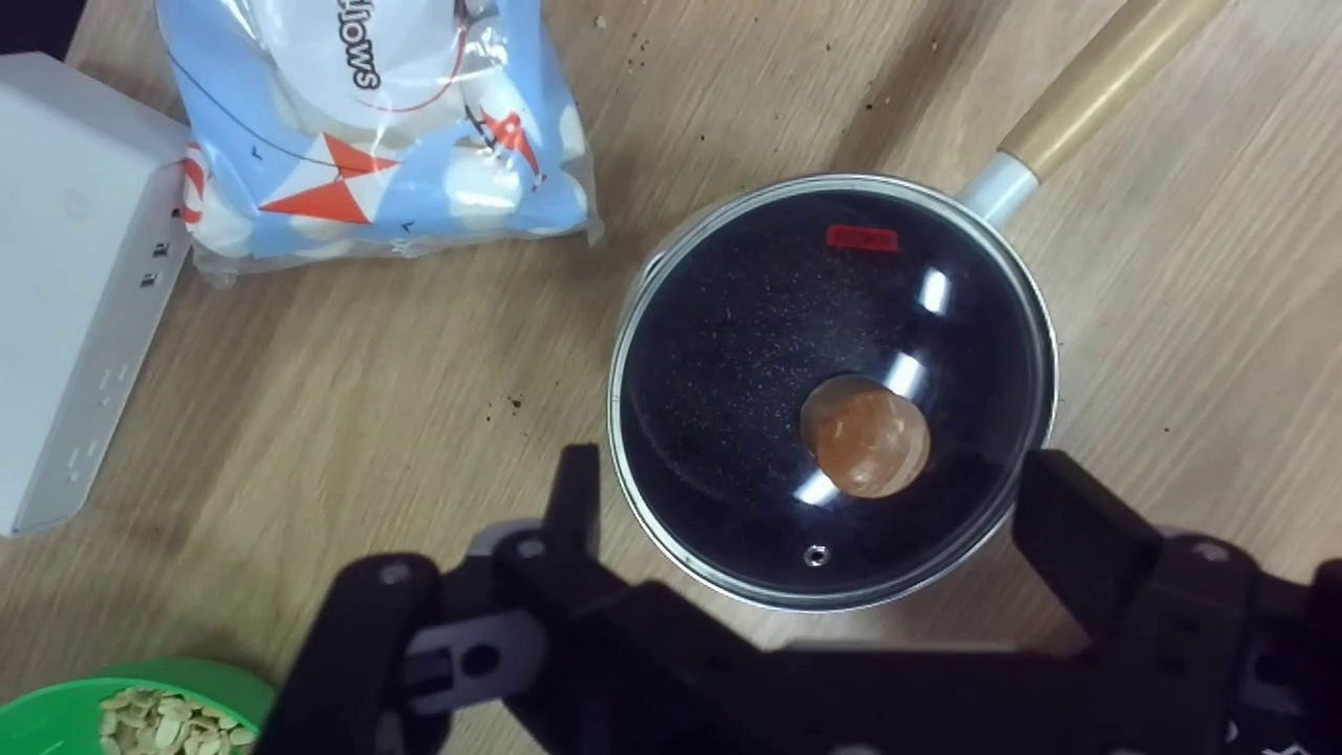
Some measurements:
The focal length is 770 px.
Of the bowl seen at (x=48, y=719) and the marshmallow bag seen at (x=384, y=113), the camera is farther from the bowl.
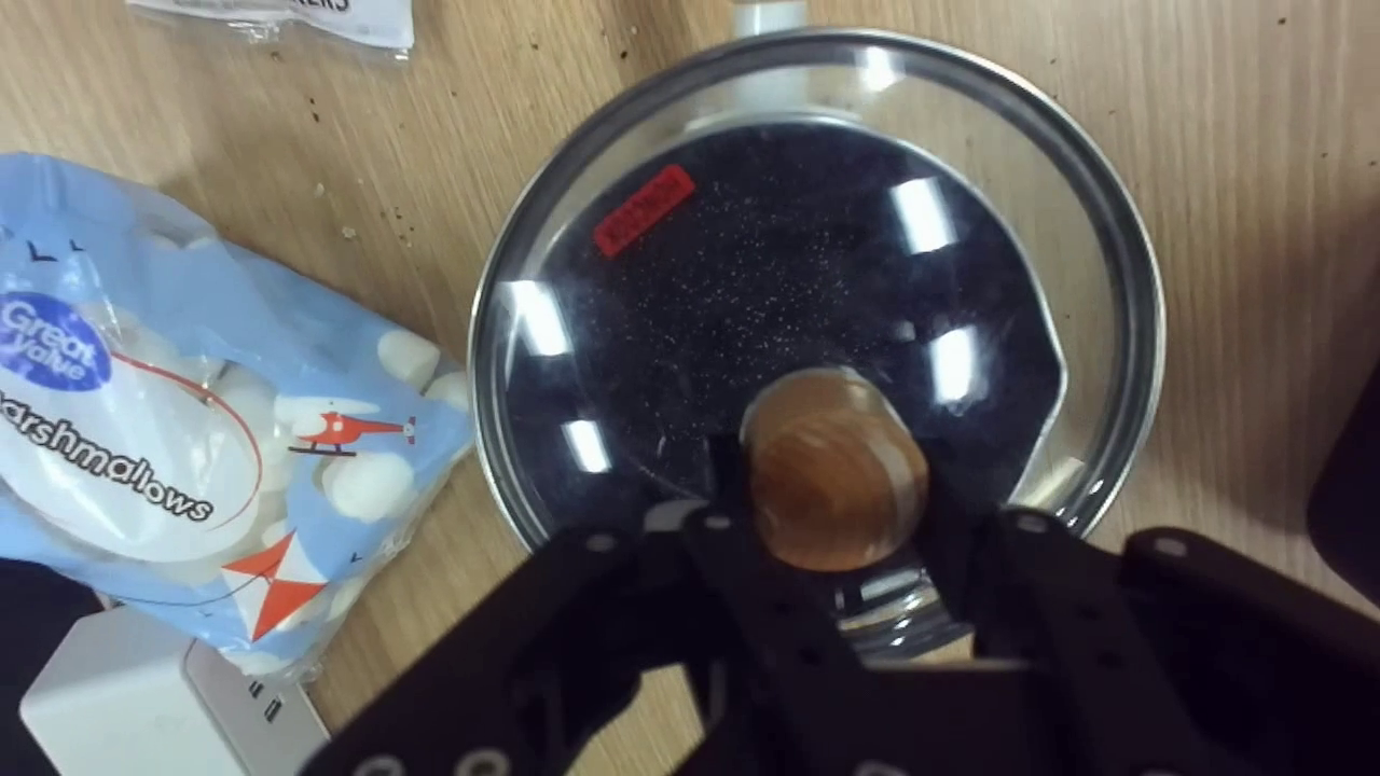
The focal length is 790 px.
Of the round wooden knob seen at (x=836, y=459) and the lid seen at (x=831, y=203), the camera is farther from the lid.
